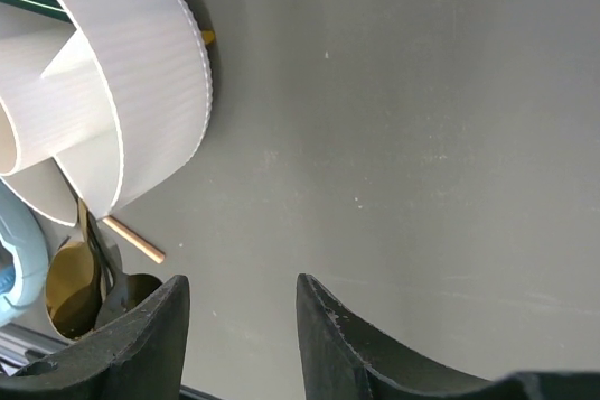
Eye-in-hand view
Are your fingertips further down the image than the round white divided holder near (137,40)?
yes

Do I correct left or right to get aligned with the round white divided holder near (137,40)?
left

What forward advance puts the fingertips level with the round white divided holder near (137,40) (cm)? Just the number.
11.4

